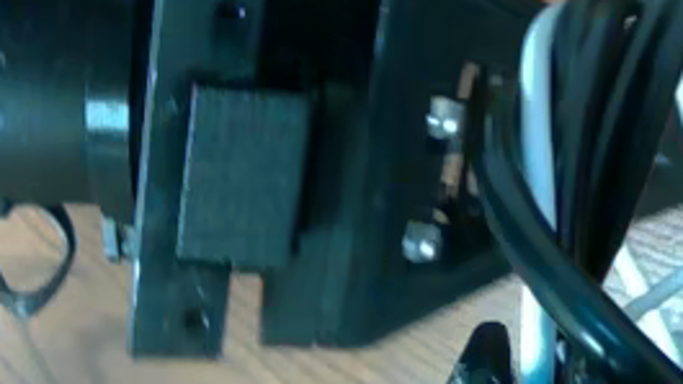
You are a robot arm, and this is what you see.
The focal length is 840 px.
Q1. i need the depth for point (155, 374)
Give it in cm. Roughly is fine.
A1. 43 centimeters

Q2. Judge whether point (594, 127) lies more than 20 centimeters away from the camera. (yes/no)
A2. no

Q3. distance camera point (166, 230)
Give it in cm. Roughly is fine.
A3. 13 centimeters

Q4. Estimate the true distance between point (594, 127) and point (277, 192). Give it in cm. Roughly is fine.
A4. 5 centimeters

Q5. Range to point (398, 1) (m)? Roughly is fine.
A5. 0.13 meters

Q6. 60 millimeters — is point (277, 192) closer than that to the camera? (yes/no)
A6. no

